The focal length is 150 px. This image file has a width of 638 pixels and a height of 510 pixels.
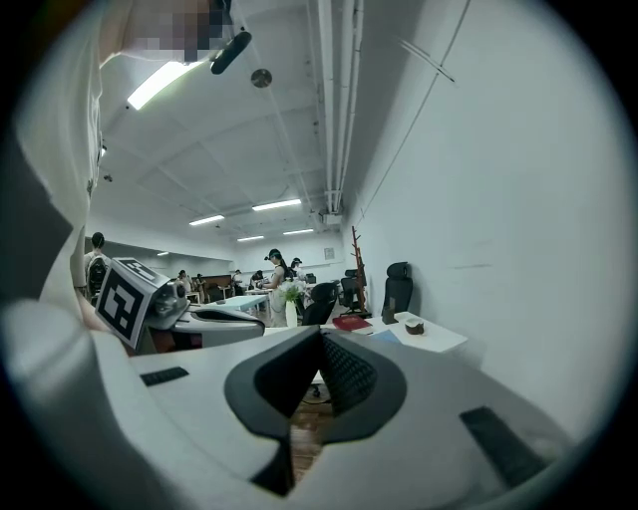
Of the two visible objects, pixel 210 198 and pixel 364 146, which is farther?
pixel 210 198

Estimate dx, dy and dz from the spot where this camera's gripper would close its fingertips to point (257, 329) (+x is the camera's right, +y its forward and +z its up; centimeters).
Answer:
(-7.1, 5.2, -3.9)

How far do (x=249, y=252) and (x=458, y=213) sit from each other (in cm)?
556.5

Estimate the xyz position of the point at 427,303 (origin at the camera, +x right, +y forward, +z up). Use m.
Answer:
(0.862, 1.065, -0.424)

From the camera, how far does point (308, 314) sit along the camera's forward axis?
1005mm

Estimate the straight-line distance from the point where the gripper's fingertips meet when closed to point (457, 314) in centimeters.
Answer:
110.3

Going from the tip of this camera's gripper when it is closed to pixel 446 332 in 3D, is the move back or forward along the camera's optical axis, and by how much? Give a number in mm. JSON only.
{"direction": "forward", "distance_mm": 471}

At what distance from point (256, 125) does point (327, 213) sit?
2.94 meters

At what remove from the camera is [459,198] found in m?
0.64

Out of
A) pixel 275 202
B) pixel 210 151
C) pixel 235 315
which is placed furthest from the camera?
pixel 275 202

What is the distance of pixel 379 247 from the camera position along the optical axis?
2.14m

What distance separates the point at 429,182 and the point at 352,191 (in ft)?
8.42

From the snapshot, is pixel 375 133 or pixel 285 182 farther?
pixel 285 182

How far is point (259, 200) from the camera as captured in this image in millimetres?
4068

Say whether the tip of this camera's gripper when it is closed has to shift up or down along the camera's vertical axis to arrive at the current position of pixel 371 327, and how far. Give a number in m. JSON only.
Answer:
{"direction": "down", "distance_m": 0.375}

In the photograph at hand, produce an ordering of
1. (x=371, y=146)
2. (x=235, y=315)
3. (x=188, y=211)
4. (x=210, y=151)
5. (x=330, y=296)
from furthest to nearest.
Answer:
(x=188, y=211) → (x=210, y=151) → (x=371, y=146) → (x=330, y=296) → (x=235, y=315)

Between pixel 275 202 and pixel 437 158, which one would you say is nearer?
pixel 437 158

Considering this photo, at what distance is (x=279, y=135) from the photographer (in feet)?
7.19

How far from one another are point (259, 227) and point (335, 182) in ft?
11.47

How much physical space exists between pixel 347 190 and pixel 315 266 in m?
2.59

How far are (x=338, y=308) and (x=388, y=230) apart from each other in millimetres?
2922

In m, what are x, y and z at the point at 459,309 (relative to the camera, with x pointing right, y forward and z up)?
(0.842, 0.707, -0.354)

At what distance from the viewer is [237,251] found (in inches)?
199.32

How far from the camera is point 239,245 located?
510.3 centimetres

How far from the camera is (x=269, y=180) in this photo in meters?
3.32

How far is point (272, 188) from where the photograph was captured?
3651mm

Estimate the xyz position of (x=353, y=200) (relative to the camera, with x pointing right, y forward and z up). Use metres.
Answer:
(0.686, 3.284, 1.181)
